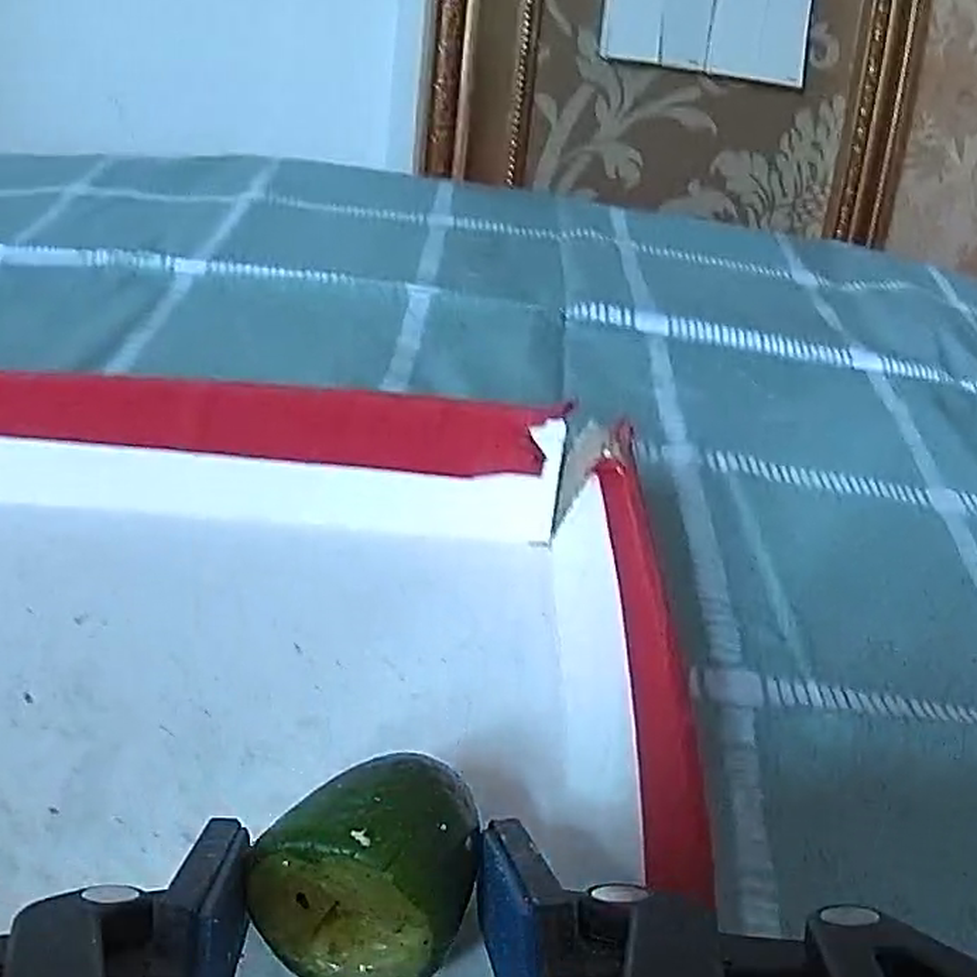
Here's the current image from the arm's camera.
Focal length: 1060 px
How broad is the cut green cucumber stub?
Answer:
3.4 centimeters.
